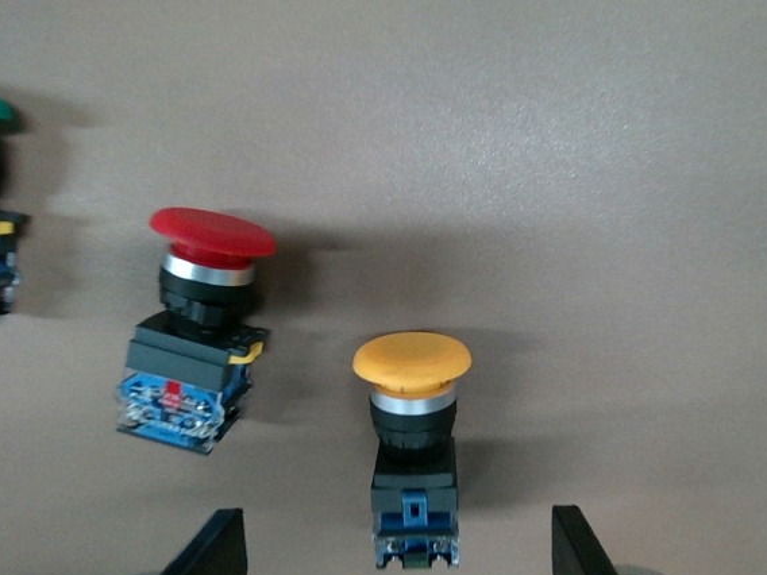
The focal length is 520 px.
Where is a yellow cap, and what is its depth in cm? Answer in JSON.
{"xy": [409, 365], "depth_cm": 16.8}
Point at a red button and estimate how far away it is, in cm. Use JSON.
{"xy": [211, 239], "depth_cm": 16.1}
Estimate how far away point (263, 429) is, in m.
0.207
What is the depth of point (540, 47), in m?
0.175
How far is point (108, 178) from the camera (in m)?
0.185
